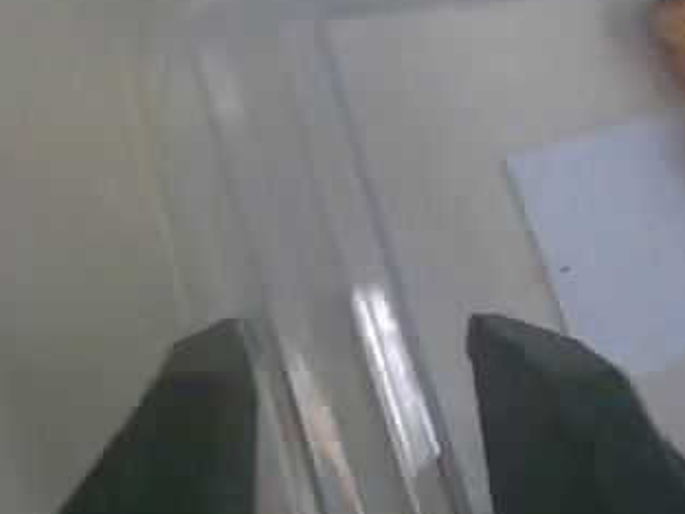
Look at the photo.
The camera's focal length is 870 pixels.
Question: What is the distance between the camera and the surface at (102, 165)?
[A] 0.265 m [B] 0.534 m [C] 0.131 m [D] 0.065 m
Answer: [C] 0.131 m

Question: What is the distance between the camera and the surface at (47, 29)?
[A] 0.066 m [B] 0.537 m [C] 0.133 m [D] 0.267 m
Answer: [C] 0.133 m

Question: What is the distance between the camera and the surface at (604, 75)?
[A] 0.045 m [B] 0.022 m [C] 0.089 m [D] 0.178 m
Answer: [D] 0.178 m

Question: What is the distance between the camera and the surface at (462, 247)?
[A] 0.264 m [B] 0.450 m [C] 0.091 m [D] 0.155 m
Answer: [D] 0.155 m

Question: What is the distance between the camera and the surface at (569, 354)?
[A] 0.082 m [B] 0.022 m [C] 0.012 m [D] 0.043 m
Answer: [A] 0.082 m

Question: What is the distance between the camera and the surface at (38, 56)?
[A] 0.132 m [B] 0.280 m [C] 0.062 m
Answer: [A] 0.132 m

